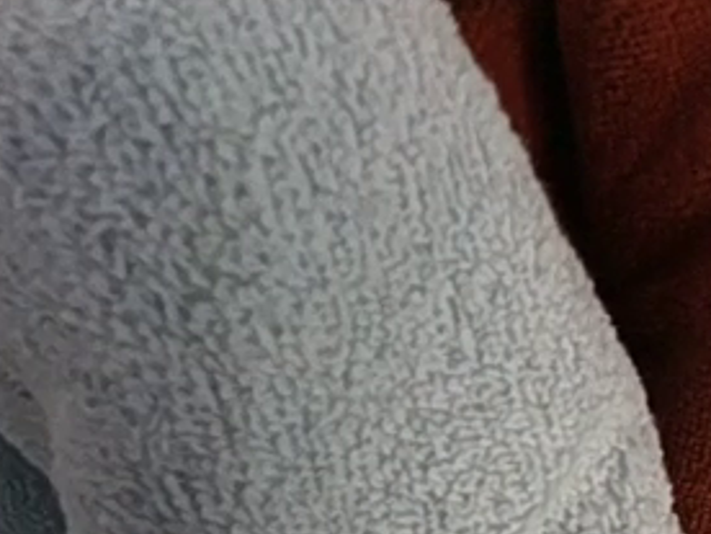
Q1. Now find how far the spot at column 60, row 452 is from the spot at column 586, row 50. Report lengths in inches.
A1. about 3.3 inches

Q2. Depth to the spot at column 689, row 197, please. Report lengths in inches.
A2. about 4.2 inches

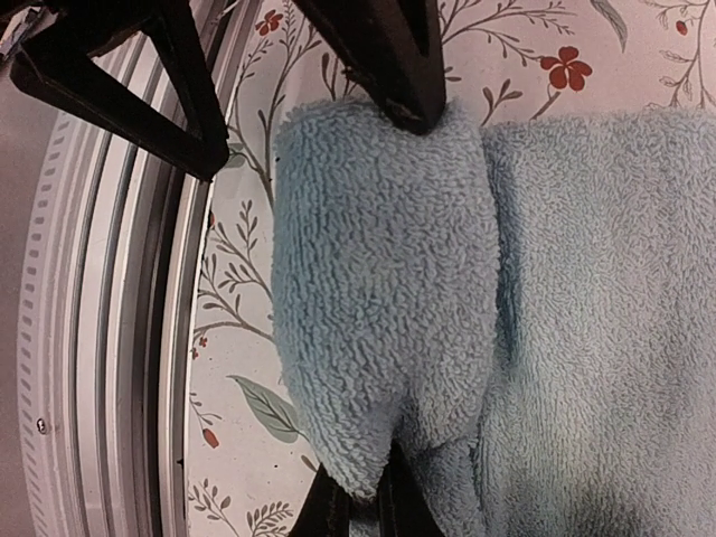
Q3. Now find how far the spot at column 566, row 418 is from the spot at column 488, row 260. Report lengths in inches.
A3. about 1.9 inches

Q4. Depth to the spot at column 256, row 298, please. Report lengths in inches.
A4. about 5.2 inches

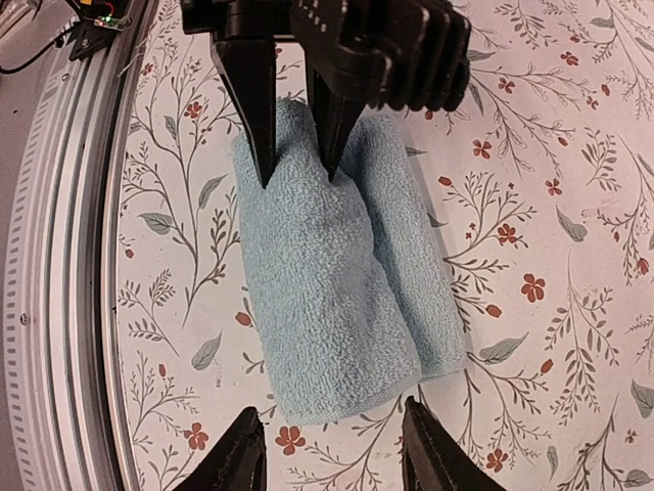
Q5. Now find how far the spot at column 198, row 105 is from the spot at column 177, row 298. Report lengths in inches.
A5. about 5.9 inches

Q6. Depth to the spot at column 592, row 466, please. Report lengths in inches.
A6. about 5.7 inches

